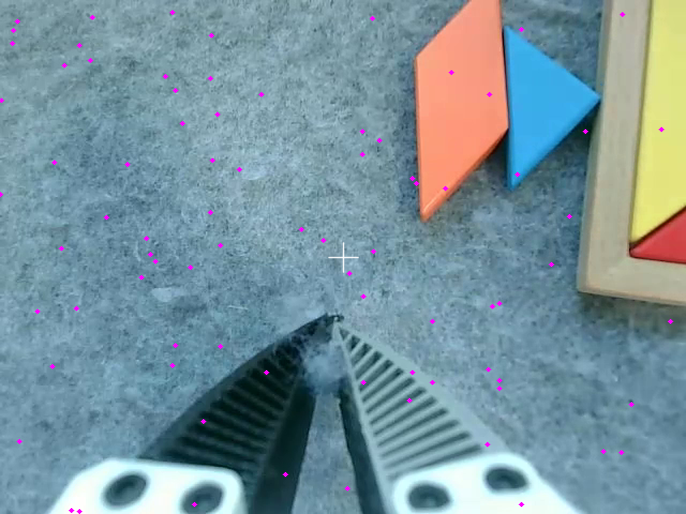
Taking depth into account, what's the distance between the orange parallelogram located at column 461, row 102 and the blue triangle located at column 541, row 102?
21 millimetres.
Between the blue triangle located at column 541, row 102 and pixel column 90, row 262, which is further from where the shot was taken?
Pixel column 90, row 262.
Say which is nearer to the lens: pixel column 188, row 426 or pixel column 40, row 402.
Pixel column 188, row 426.
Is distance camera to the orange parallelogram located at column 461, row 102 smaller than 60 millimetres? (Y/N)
N.
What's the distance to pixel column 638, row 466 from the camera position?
123 millimetres.
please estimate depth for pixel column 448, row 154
133 millimetres.
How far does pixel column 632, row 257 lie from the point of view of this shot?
123 millimetres.
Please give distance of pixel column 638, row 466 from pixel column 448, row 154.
94 millimetres.
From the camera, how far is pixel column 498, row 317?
134 millimetres.
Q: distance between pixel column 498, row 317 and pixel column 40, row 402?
142 millimetres.
